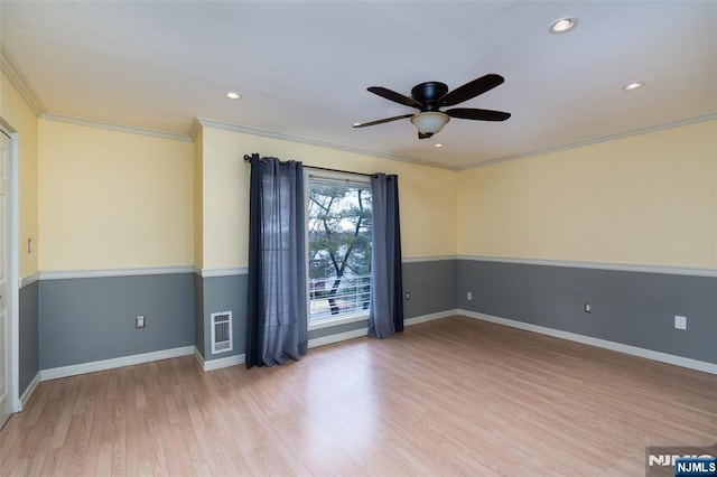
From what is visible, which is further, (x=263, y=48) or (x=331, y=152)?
(x=331, y=152)

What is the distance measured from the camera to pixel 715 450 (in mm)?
2102

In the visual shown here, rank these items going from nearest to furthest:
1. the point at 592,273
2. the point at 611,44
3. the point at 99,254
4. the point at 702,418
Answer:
the point at 611,44
the point at 702,418
the point at 99,254
the point at 592,273

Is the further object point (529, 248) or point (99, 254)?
point (529, 248)

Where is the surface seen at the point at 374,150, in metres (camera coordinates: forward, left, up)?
(4.57, -0.22, 1.21)

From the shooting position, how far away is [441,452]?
2119 millimetres

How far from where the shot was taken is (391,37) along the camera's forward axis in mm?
1984

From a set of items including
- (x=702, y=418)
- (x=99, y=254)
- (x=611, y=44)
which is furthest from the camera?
(x=99, y=254)

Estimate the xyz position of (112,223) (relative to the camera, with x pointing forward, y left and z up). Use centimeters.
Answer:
(346, 256, 16)

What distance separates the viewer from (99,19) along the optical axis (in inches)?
71.2

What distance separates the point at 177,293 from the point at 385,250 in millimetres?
2613

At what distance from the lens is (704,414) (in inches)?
99.0

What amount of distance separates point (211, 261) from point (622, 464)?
360 centimetres

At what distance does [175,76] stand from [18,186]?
153 cm

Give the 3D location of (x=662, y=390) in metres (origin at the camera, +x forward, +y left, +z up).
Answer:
(2.92, -2.68, -1.34)

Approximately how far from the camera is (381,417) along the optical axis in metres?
2.54

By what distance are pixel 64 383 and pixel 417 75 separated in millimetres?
4123

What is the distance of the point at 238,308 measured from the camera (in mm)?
3602

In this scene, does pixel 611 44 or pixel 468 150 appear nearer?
pixel 611 44

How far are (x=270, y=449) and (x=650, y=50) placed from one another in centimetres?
356

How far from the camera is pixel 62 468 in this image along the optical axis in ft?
6.46

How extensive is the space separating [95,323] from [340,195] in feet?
9.83

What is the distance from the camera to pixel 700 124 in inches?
131
